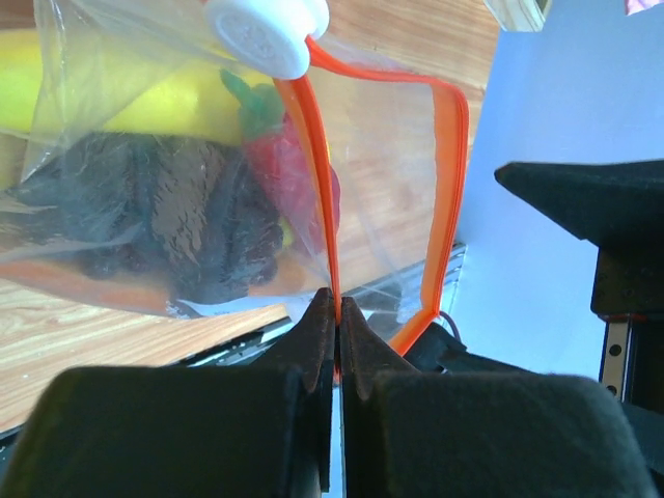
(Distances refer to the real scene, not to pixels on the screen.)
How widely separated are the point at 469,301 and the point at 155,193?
642 mm

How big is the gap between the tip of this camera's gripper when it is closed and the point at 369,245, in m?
0.376

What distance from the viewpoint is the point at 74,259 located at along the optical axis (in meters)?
0.255

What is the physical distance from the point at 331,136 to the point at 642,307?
0.987 ft

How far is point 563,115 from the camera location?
0.583 metres

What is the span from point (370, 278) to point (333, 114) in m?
0.235

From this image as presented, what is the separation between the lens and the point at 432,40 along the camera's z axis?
1.530 feet

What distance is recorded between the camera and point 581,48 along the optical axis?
1.819 feet

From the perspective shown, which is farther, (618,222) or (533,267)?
(533,267)

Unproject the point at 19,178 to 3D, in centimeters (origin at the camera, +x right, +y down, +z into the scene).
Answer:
(-18.2, -4.2, 22.8)

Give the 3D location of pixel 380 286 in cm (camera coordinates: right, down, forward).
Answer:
(5.9, 4.8, 57.5)

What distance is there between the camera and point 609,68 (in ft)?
1.763

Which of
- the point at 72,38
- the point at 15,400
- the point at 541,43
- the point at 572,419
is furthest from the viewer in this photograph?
the point at 541,43

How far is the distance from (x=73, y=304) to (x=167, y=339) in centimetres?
8.6

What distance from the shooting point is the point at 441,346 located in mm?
461

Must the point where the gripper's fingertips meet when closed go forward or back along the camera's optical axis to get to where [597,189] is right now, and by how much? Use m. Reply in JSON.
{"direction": "forward", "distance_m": 0.026}

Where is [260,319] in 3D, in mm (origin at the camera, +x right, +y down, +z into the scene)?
(-80, 69, 421)

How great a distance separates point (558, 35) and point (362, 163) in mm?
374

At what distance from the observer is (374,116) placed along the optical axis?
1.446 ft

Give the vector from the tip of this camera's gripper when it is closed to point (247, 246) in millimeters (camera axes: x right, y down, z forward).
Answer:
(-59, -23, 115)

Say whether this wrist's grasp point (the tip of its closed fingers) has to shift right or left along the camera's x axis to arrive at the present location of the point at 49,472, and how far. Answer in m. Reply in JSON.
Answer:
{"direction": "left", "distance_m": 0.020}

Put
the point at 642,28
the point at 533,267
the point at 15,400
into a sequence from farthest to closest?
1. the point at 533,267
2. the point at 642,28
3. the point at 15,400

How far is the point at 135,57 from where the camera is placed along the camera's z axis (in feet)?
0.776

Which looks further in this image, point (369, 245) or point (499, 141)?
point (499, 141)

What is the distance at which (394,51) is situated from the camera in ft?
1.399

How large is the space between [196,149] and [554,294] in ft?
1.999

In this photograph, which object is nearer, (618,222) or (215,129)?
(618,222)
